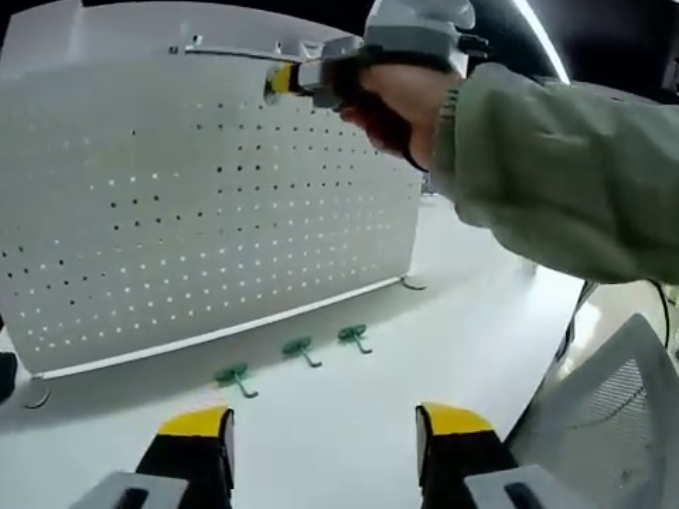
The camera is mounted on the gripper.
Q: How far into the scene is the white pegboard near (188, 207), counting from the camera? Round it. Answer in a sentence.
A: The white pegboard near (188, 207) lies at roughly 0.31 m from the camera.
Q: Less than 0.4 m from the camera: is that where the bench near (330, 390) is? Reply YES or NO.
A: YES
